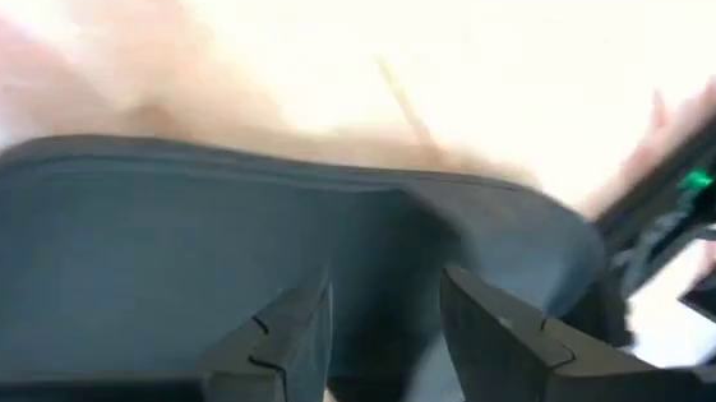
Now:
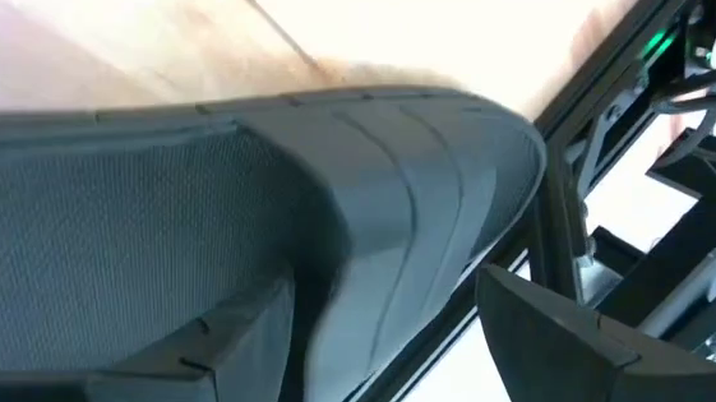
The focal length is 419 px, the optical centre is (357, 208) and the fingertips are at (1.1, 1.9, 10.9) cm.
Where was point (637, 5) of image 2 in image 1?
[681, 147]
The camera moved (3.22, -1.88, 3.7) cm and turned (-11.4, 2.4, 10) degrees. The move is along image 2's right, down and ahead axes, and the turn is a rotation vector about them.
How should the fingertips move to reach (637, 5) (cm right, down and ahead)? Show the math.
Same point in image 1: (681, 147)
Lens distortion: small
With the camera's turn undone = (681, 147) rotated by (11.4, -2.4, -10) degrees = (650, 5)
Shift in x = 650 - 637 = 13 px
Pixels from centre = 650 - 357 = 293 px
Depth = (focal length × move right - pixels from centre × move ahead) / shift = (419 × 3.22 - 293 × 3.7) / 13 = (1349.18 - 1084.1) / 13 = 265.08 / 13 = 20.4 cm
Right of the camera ≈ 13.8 cm
Down from the camera ≈ -10.0 cm
From the fingertips = (right, down, depth) - fingertips = (13.8, -10.0, 20.4) - (1.1, 1.9, 10.9) = (12.7, -11.9, 9.5) cm
Is that point where the fingertips would close? no
